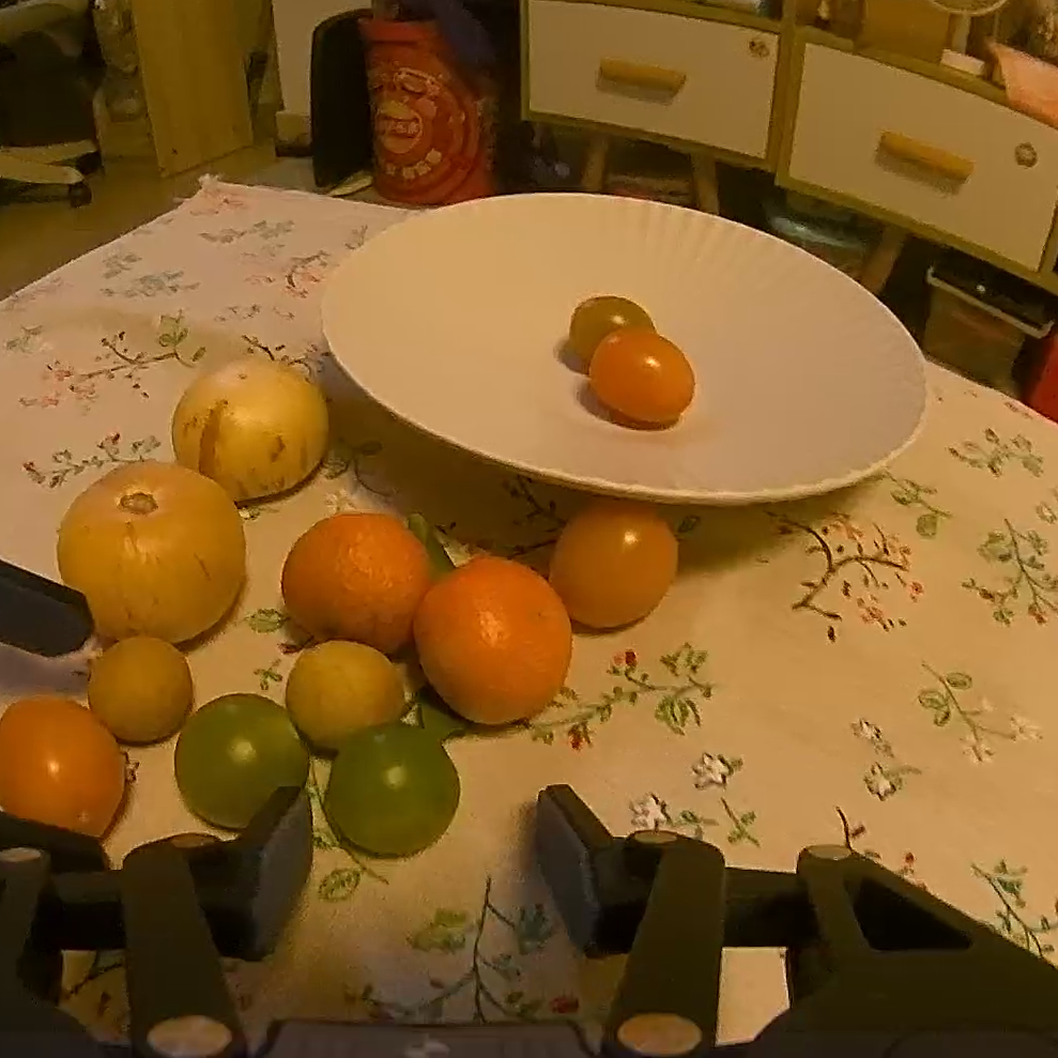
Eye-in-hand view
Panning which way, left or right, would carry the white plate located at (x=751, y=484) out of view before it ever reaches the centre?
left
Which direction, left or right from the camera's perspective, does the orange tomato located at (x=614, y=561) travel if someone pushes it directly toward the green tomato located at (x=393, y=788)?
left
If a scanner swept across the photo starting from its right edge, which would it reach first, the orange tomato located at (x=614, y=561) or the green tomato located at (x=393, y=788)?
the orange tomato
